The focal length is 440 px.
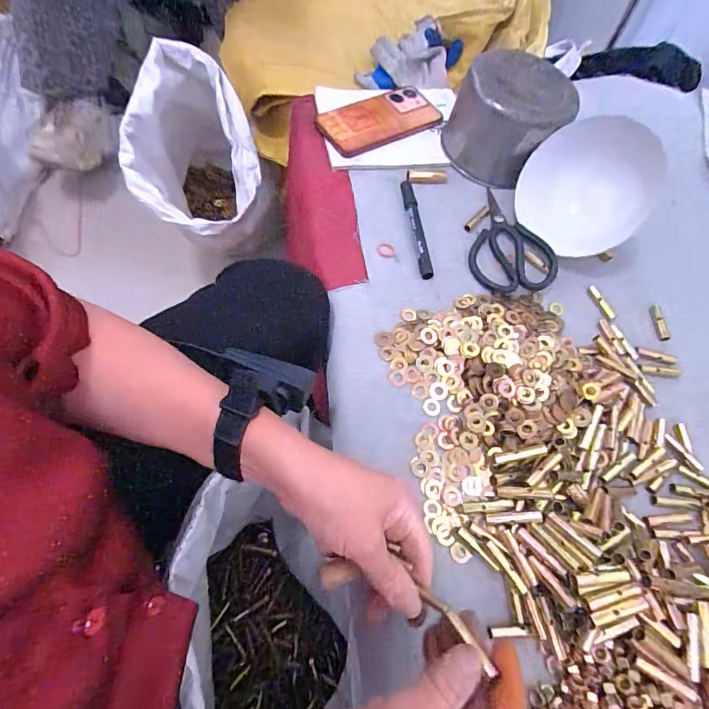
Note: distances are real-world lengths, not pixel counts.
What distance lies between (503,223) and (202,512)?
0.443m

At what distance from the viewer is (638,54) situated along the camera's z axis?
774 mm

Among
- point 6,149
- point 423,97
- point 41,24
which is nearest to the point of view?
point 423,97

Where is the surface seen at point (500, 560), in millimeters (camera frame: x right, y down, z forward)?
(116, 164, 346)

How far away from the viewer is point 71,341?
0.295m

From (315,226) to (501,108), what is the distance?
0.239 meters

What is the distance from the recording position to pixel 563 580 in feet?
1.091

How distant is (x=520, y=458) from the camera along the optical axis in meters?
0.375

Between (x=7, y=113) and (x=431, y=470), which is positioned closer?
(x=431, y=470)

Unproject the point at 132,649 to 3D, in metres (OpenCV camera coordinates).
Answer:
(-0.157, 0.208, 0.307)

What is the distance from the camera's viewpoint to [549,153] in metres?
0.488

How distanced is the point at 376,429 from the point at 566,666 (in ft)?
0.733

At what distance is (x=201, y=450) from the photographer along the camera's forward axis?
1.075ft

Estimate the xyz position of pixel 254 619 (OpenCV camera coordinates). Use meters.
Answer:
(-0.136, 0.361, 0.593)

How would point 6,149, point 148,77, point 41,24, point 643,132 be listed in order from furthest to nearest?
point 6,149, point 41,24, point 148,77, point 643,132

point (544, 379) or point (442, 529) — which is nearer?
point (442, 529)

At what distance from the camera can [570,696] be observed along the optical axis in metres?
0.313

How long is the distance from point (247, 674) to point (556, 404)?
0.515 metres

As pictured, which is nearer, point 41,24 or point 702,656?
point 702,656

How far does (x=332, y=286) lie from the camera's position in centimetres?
45.1

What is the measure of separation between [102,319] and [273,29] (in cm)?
83.6

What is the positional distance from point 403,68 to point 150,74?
39.8cm

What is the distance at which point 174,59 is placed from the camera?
0.668 m
